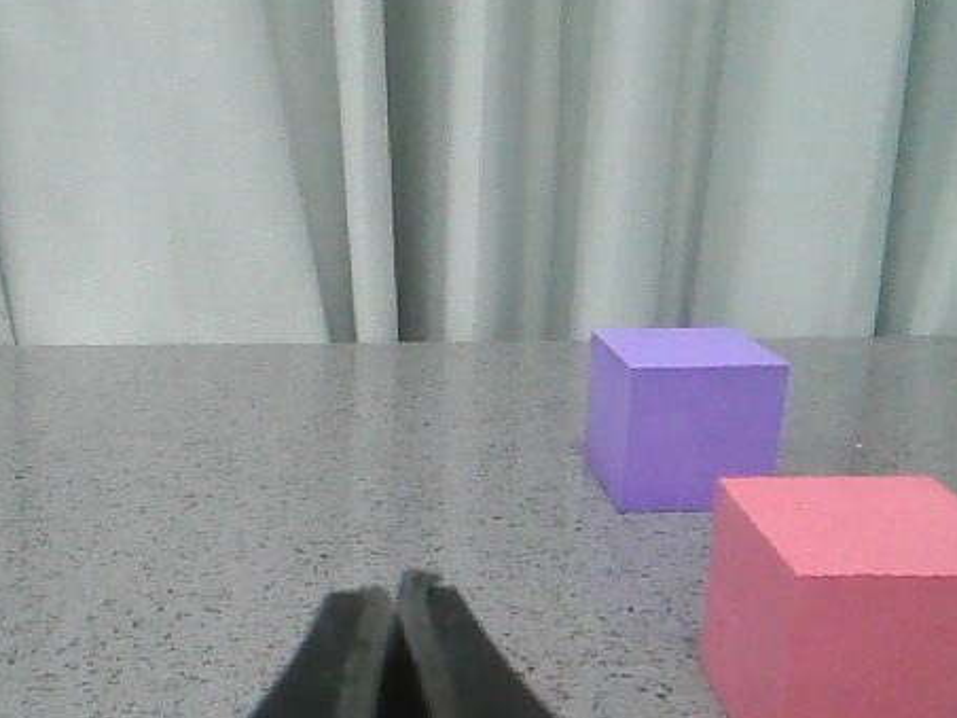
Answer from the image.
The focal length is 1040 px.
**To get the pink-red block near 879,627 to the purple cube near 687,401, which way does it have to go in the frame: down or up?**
up

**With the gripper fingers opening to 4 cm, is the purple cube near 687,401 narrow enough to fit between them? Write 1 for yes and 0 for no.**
0

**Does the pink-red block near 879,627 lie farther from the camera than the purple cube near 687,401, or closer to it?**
closer

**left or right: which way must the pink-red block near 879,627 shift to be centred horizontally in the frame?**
left

